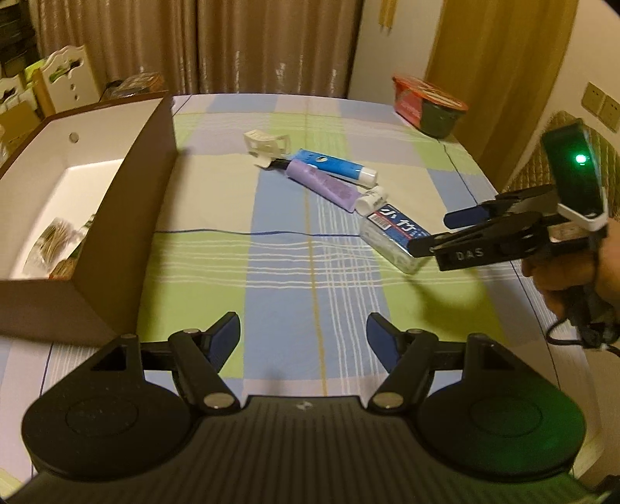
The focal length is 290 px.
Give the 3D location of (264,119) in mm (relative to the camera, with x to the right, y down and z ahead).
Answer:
(-81, -260, 546)

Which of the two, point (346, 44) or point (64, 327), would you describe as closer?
point (64, 327)

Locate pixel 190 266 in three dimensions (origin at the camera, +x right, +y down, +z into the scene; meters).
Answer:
(-0.126, 0.021, 0.304)

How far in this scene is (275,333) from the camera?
264 millimetres

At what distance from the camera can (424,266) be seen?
33.5 cm

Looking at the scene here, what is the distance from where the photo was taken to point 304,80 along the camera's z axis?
1.395m

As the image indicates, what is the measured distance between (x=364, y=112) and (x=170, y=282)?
0.558 m

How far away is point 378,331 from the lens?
0.117 metres

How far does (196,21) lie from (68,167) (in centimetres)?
118.5

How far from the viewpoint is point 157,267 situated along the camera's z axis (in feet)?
0.976

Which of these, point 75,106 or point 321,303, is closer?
point 321,303

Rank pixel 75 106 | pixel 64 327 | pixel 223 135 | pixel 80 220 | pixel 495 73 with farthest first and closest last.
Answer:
pixel 75 106 → pixel 495 73 → pixel 223 135 → pixel 80 220 → pixel 64 327

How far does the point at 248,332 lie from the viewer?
0.262 metres

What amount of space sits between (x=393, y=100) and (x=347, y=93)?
65.4 cm

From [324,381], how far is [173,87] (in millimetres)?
1671

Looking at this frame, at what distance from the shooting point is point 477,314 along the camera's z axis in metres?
0.292

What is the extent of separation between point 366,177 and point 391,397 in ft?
1.245

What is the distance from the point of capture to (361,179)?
41.2 cm

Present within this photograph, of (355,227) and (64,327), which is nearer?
(64,327)

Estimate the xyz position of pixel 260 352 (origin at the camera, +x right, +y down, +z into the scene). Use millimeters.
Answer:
(-40, 95, 250)

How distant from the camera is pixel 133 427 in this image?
0.045 metres

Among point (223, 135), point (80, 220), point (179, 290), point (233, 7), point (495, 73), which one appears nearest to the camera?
point (179, 290)

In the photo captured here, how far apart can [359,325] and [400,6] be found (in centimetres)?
102.9
